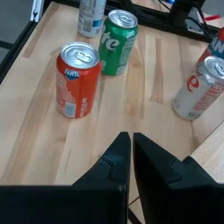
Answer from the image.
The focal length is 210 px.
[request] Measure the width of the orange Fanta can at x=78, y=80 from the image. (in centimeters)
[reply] 6.1 centimetres
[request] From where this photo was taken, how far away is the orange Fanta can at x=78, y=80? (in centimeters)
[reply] 28.6 centimetres
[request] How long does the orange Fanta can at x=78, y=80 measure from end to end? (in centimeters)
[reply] 12.6 centimetres
